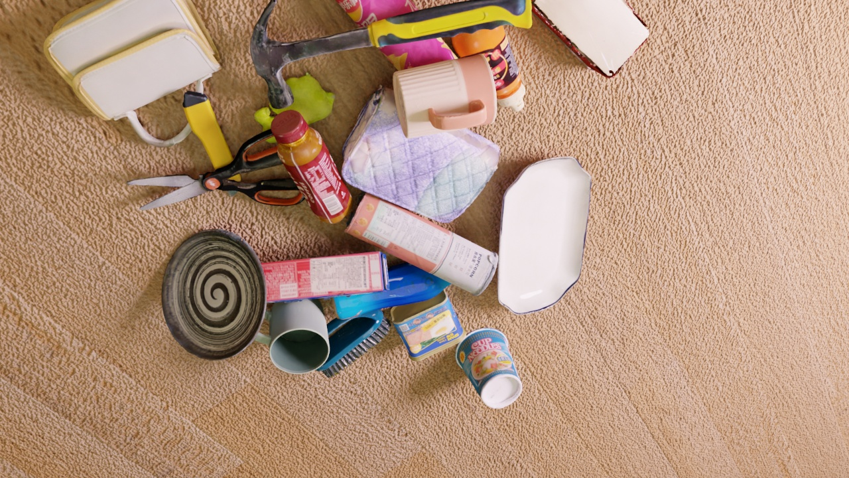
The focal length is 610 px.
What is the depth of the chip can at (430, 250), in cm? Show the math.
Edges: (355, 211), (493, 279)
True size parallel to the image plane ≈ 21.9 cm
Size in the image = √((493 − 355)² + (279 − 211)²) = 154 px
Depth = focal length × true size ÷ size in the image = 610 × 21.9 ÷ 154 = 86.7 cm
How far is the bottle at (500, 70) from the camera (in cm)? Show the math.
Edges: (487, 29), (515, 111)
True size parallel to the image plane ≈ 11.5 cm
Size in the image = √((515 − 487)² + (111 − 29)²) = 87 px
Depth = focal length × true size ÷ size in the image = 610 × 11.5 ÷ 87 = 80.6 cm
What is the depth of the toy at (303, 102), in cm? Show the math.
Edges: (314, 77), (263, 130)
True size parallel to the image plane ≈ 9.5 cm
Size in the image = √((314 − 263)² + (130 − 77)²) = 74 px
Depth = focal length × true size ÷ size in the image = 610 × 9.5 ÷ 74 = 78.3 cm
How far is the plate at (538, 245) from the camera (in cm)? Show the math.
Edges: (549, 158), (536, 311)
True size parallel to the image plane ≈ 23.7 cm
Size in the image = √((549 − 536)² + (311 − 158)²) = 154 px
Depth = focal length × true size ÷ size in the image = 610 × 23.7 ÷ 154 = 93.9 cm
